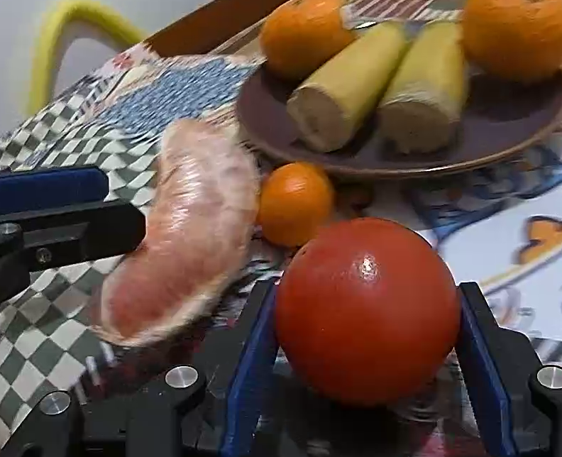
is pixel <379, 415> behind pixel <484, 345> depth-wise
Yes or no?
Yes.

Ranking pixel <239, 109> and pixel <526, 300> by distance from the camera, which comes out farther?
Pixel <239, 109>.

What distance separates pixel <499, 3> from the camera (centimetres)?
Around 18.0 cm.

Give me the range from the camera to pixel <372, 427>. [centimetres]
Around 12.1 cm.

I need the actual distance from pixel <526, 300> to pixel <239, 109>, not the on-screen one. [centimetres]
Around 17.5 cm.

camera to pixel <223, 40> distance pls
[centimetres]
Around 93.7 cm.

